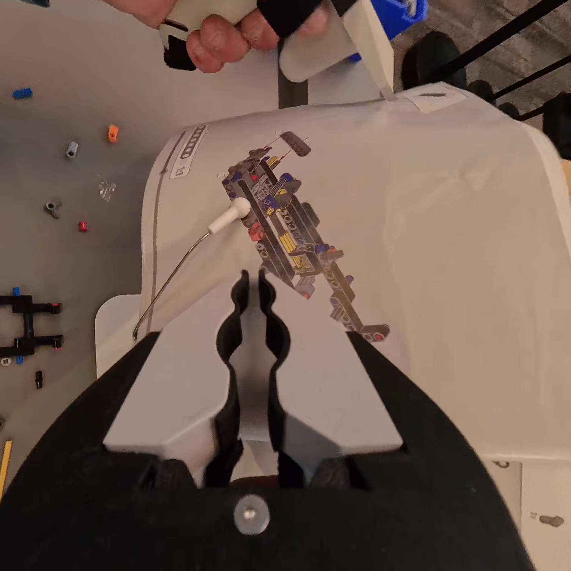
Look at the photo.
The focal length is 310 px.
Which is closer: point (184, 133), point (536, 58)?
point (184, 133)

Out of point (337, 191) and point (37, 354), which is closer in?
point (337, 191)

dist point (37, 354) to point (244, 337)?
approx. 26.2 cm

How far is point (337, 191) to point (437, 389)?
approx. 9.7 cm

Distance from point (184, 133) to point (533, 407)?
approx. 24.0 cm

